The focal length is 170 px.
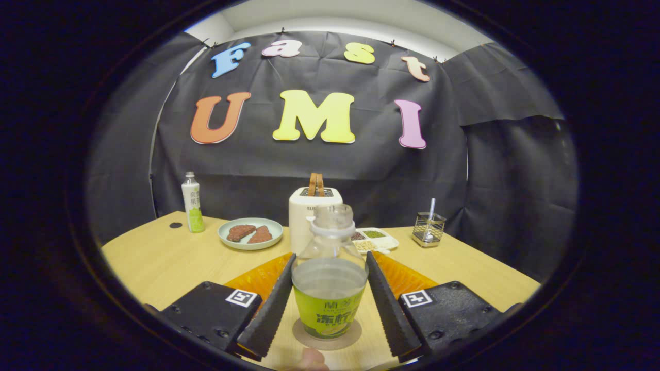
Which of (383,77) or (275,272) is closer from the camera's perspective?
(275,272)

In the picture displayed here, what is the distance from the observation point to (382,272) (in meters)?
0.10

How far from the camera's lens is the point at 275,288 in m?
0.08

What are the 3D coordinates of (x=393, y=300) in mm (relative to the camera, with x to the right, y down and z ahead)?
(32, 70, 67)

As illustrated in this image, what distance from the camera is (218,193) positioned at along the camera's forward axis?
1.835 feet

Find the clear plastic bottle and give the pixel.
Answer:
(330,272)

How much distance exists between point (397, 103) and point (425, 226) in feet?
2.18

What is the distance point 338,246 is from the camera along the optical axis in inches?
4.12

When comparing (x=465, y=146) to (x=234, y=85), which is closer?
(x=234, y=85)

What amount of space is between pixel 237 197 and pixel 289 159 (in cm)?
27.1

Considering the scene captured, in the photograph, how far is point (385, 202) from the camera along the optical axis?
690 millimetres

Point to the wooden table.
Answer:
[154, 259]

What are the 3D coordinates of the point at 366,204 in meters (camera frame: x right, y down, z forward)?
(0.132, 0.073, 0.676)

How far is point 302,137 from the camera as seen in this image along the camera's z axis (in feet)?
2.05

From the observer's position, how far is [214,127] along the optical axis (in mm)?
541

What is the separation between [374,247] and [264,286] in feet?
1.25

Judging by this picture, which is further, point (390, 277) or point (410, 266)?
point (410, 266)

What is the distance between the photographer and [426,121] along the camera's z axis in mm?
706

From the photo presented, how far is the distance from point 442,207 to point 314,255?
87.5 centimetres
